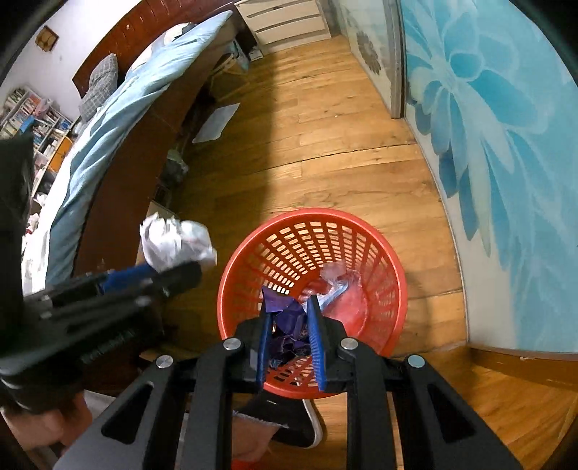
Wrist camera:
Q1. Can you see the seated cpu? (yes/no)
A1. No.

Q2. Where in the image can you see the basket?
A2. (361,246)

Q3. Which sits closer to the camera, the spot at (303,368) or the spot at (259,83), in this frame? Answer in a sentence.
A3. Between the spot at (303,368) and the spot at (259,83), the one closer to the camera is the spot at (303,368).

Q4. Tell me how far it is between the spot at (141,385) and the spot at (309,179). Measure in cm. Reply in plain English.
A4. Straight-line distance, the spot at (141,385) to the spot at (309,179): 65.0 centimeters.

Q5. Where in the image do you see a paper ball, and how far from the camera (in cm)?
A5. (177,244), 13.3 centimeters

